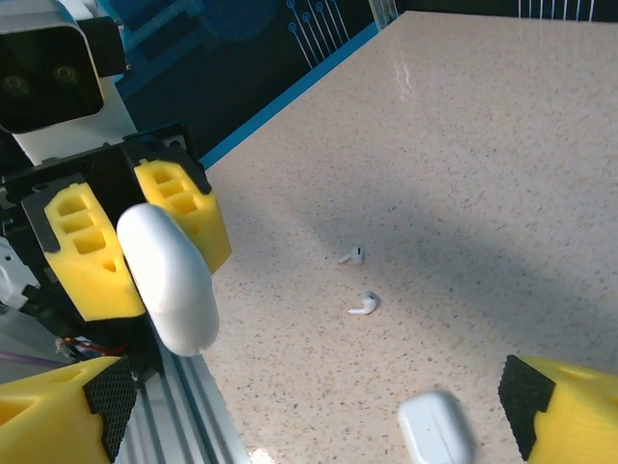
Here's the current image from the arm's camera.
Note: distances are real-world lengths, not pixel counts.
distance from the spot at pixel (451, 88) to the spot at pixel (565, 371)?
It comes to 58.0cm.
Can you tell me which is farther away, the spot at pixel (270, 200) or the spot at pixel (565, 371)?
I think the spot at pixel (270, 200).
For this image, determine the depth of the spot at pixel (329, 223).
Roughly 50.5cm.
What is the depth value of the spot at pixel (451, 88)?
57.6cm, roughly.
